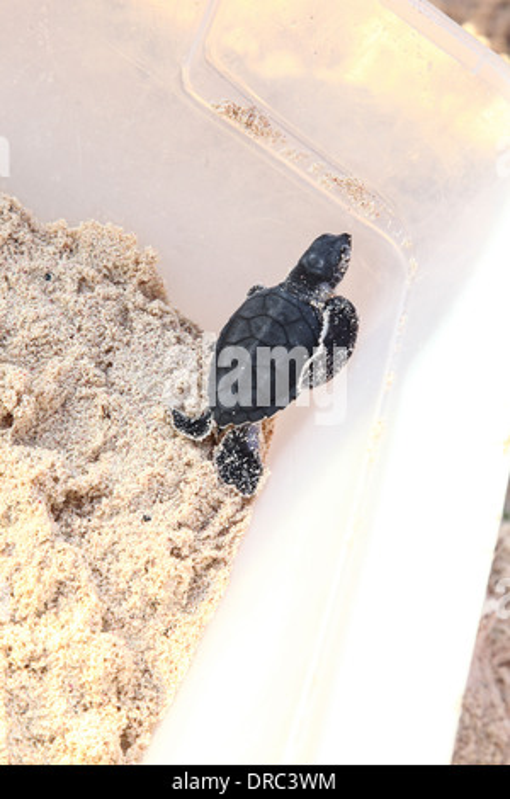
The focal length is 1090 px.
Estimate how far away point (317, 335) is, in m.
0.334
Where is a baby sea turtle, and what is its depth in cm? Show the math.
Pixel: (274, 356)
Opposite edges: (216, 464), (349, 237)
Apparent size = sqrt((349 - 216)^2 + (464 - 237)^2) = 263 px
True size ≈ 8.0 cm
Depth = focal length * true size / apparent size = 1090 * 8.0 / 263 = 33.2 cm
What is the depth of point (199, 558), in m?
0.321
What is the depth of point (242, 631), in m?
0.316
